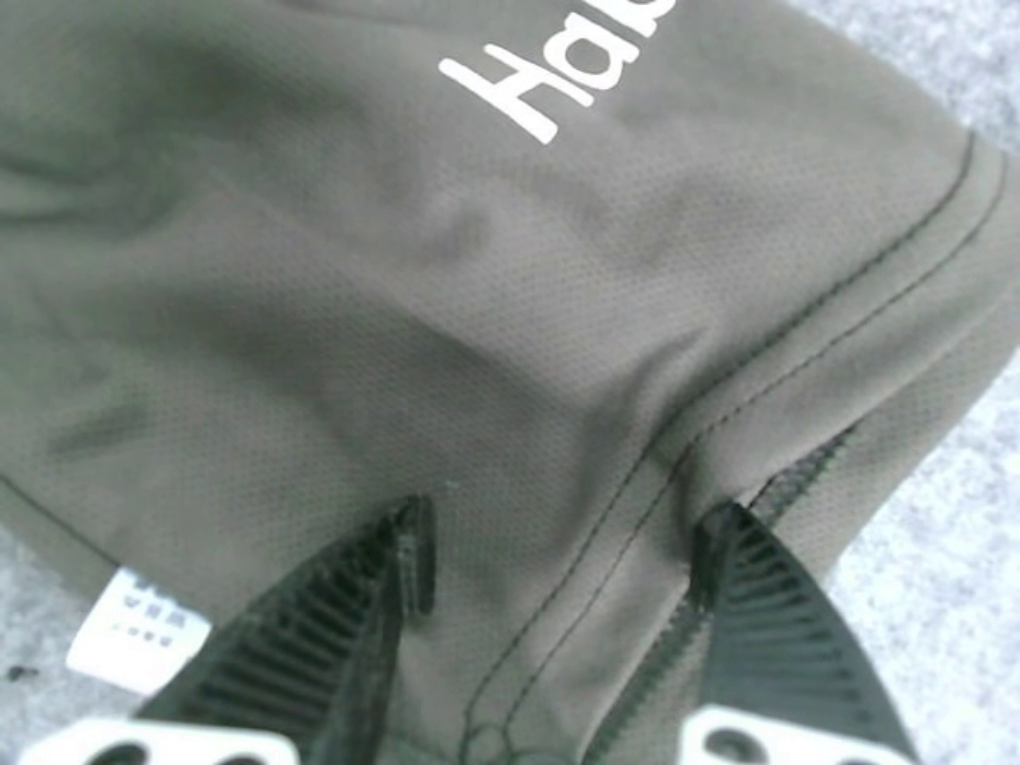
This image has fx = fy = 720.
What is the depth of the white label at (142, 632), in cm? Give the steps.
Physical size: about 1.9 cm
Edge pixels: (109, 683), (166, 597)
Apparent size = sqrt((166 - 109)^2 + (683 - 597)^2) = 103 px
Distance from the camera = focal length * physical size / apparent size = 720 * 1.9 / 103 = 13.3 cm
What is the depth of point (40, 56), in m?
0.138
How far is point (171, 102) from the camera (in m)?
0.139
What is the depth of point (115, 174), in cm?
14.0
